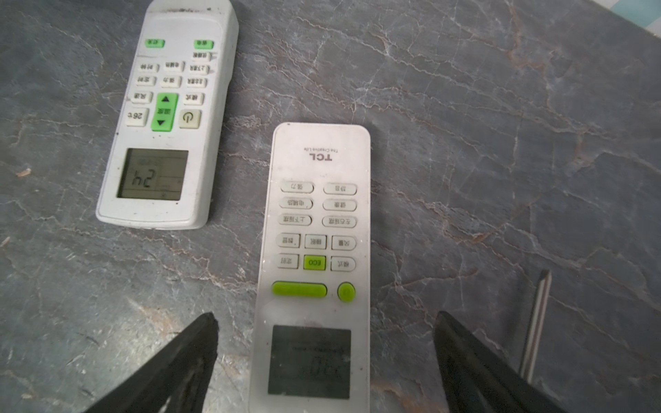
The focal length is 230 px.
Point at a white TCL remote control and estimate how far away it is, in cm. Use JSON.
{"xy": [311, 336], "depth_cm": 11.1}
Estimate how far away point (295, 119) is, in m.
0.151
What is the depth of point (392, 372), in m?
0.119
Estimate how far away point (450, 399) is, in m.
0.082
